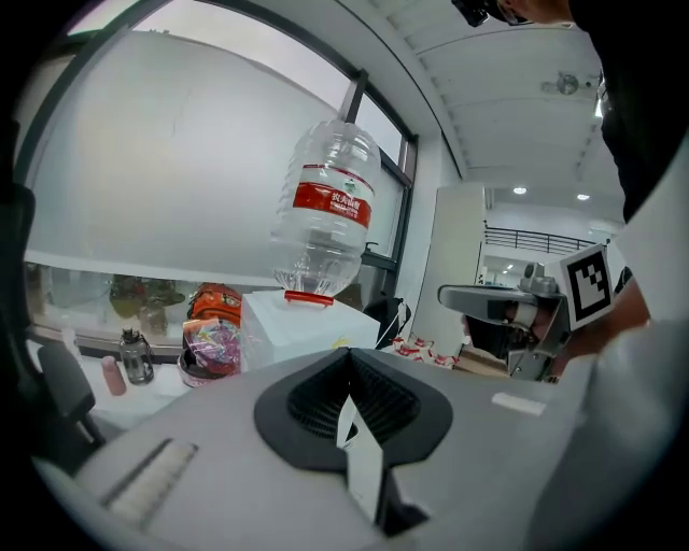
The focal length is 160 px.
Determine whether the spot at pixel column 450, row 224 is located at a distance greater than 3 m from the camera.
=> No
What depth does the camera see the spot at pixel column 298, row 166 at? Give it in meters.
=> 0.303 m
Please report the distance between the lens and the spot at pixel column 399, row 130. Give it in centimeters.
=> 132.1 cm
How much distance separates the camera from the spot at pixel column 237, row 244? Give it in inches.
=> 25.8 in
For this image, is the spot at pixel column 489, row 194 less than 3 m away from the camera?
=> No
